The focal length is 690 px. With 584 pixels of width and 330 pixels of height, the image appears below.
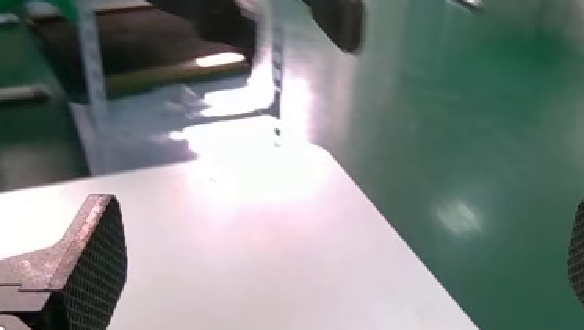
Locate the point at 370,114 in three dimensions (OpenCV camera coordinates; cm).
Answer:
(31.9, -20.3, 277.3)

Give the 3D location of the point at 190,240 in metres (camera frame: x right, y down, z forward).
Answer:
(-0.141, 0.105, 0.954)

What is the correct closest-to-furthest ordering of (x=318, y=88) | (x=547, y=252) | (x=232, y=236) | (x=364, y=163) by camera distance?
(x=232, y=236) → (x=547, y=252) → (x=364, y=163) → (x=318, y=88)

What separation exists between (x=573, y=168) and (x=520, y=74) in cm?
81.0

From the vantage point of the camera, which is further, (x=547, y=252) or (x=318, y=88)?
(x=318, y=88)

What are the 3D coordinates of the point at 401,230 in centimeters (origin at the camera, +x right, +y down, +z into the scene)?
(34.4, 20.6, 213.3)

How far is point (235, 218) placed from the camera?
3.282 ft

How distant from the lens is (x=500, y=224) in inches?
86.00

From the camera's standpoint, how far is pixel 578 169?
2494 mm

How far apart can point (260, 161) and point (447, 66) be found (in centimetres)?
226.7

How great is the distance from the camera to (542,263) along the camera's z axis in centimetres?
202.9

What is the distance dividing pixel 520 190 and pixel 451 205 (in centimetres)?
28.9

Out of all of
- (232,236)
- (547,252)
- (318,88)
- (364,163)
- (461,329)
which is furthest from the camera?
(318,88)

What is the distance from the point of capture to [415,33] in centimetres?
355.2

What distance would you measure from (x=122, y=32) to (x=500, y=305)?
1.38 meters

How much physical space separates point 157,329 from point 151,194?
0.28m

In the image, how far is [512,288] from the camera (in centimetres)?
193.4

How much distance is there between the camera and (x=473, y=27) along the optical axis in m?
3.68

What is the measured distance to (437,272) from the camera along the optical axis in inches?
77.60

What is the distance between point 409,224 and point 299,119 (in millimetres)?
732

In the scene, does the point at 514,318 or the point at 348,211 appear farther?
the point at 514,318

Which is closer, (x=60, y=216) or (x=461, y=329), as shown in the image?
(x=461, y=329)

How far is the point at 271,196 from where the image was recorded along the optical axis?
1.05 meters
